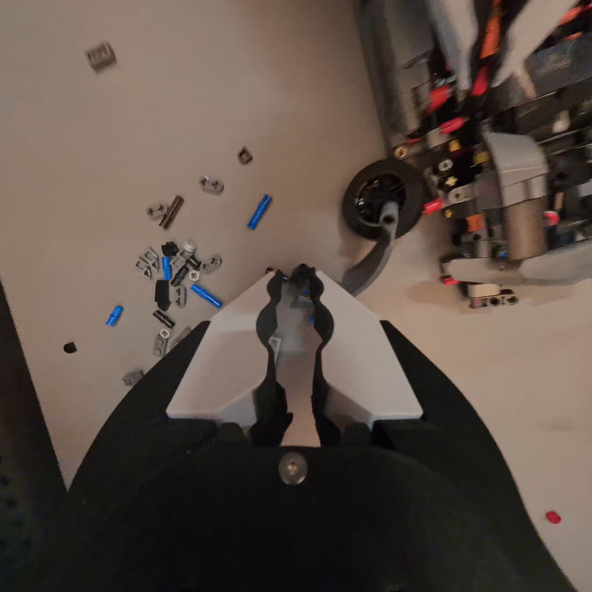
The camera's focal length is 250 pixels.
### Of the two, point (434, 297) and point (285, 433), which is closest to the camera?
Point (434, 297)

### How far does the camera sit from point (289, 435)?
19.3 centimetres

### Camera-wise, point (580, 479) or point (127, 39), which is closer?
Point (127, 39)

